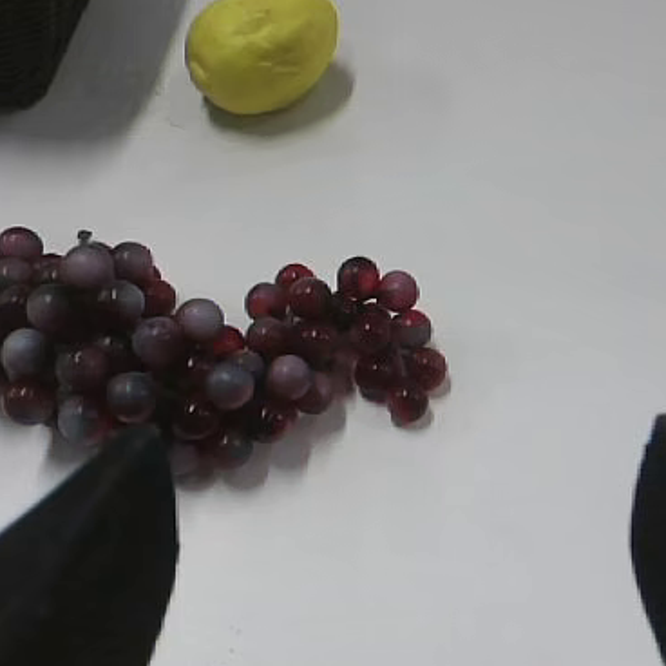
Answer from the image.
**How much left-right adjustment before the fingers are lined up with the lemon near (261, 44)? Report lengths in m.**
left by 0.067

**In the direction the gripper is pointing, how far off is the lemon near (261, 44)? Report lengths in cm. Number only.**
35.4

